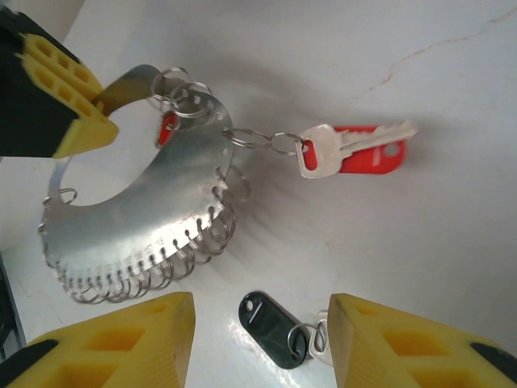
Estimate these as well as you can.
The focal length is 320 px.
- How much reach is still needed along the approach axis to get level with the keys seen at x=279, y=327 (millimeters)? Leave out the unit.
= 50
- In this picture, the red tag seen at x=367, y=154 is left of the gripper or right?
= right
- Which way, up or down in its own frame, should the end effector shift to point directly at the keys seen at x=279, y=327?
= down
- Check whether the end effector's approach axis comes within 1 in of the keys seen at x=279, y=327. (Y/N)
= N
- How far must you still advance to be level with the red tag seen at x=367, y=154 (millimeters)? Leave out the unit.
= 62
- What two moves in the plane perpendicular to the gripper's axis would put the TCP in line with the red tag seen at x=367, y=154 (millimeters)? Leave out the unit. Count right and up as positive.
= [46, 26]
